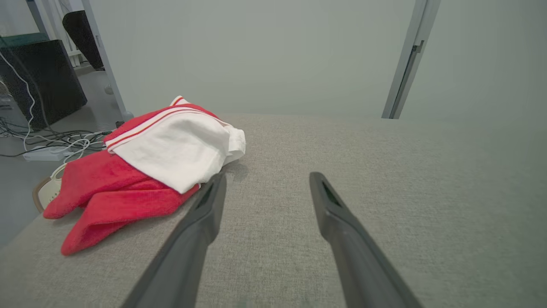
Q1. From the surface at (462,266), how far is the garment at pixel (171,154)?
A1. The 3D distance between the surface at (462,266) and the garment at pixel (171,154) comes to 29.3cm.

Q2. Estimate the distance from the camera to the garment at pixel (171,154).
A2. The garment at pixel (171,154) has a depth from the camera of 22.9cm.

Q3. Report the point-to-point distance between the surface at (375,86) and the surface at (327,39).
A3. From the surface at (375,86) to the surface at (327,39) it is 21.9cm.

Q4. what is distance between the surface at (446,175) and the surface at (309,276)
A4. In the real scene, the surface at (446,175) and the surface at (309,276) are separated by 22.7cm, point to point.

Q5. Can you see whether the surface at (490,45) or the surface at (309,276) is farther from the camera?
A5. Measured from the camera, the farther of the surface at (490,45) and the surface at (309,276) is the surface at (490,45).

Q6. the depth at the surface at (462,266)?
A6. The depth of the surface at (462,266) is 17.3cm.

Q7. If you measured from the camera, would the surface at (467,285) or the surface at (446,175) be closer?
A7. Of the surface at (467,285) and the surface at (446,175), the camera is closer to the surface at (467,285).

